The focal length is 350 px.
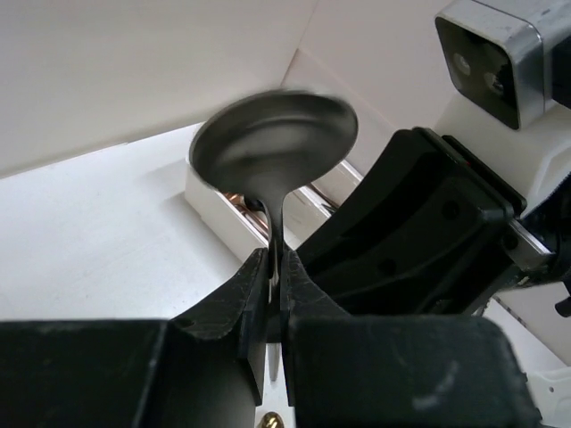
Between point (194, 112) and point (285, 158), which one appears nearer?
point (285, 158)

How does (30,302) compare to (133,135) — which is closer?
(30,302)

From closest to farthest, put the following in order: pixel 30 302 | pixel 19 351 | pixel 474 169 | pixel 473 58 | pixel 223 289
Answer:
1. pixel 19 351
2. pixel 223 289
3. pixel 473 58
4. pixel 474 169
5. pixel 30 302

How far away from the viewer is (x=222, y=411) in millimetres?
62

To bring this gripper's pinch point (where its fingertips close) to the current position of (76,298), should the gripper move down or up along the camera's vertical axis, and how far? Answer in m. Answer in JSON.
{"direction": "down", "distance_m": 0.089}

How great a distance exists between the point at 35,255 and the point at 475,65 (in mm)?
545

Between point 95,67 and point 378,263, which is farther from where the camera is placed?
point 95,67

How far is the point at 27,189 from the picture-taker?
20.34 inches

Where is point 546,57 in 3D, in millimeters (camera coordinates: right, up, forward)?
(81, 51, 108)

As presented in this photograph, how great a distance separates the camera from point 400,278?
14.5 cm

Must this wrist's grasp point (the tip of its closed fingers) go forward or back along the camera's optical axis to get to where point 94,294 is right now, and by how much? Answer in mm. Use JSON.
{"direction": "forward", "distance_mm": 319}

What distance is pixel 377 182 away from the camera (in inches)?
6.22

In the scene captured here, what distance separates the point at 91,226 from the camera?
524 mm

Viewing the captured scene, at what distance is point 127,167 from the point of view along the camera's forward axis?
2.005 ft

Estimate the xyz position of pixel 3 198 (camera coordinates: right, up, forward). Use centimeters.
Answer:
(-40.9, 3.0, 49.5)

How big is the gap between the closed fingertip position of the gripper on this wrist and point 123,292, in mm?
414

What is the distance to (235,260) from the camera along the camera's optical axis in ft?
1.926

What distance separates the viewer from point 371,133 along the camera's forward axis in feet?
2.684

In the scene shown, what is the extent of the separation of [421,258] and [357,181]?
57.9 centimetres

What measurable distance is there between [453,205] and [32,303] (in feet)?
1.644

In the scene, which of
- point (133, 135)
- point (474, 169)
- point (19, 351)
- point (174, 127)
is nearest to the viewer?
point (19, 351)

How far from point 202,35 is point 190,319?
2.064 feet

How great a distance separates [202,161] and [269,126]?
2.8 cm

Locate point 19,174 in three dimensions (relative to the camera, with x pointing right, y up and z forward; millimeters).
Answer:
(-410, 68, 526)

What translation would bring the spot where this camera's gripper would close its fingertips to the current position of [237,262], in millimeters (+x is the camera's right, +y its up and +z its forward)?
(-79, -57, 438)

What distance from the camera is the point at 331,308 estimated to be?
0.084 meters

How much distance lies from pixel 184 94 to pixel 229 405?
69.6cm
